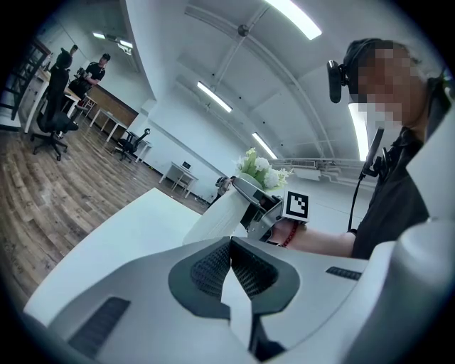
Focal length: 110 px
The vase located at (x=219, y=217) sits 0.2 m from the camera.
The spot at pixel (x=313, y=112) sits 1.9 m from the camera.
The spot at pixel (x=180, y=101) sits 3.3 m from the camera.
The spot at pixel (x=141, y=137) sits 2.4 m from the camera.
